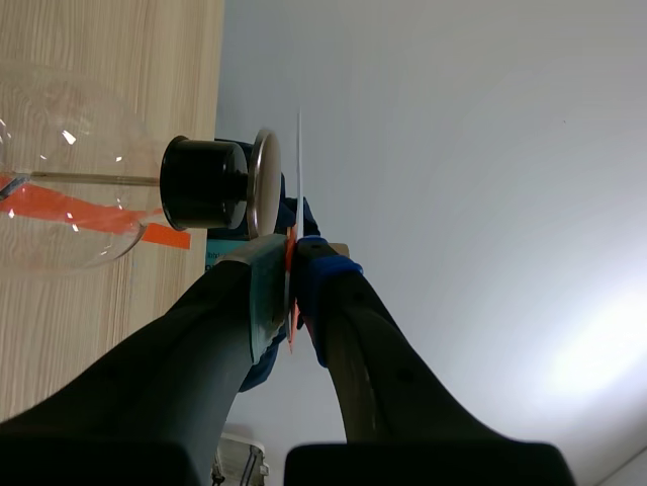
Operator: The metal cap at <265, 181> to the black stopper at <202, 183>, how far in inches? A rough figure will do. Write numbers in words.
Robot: one inch
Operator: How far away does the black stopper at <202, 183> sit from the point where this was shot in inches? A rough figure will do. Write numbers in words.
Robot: six inches
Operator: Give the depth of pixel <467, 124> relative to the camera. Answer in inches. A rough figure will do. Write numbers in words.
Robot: thirty-eight inches
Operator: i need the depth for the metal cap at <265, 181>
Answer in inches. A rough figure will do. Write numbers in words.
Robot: six inches
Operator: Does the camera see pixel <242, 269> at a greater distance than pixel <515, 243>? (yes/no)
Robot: no
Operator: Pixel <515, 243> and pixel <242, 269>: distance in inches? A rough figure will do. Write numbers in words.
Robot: forty-seven inches
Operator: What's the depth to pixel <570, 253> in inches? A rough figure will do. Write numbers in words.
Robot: forty-six inches
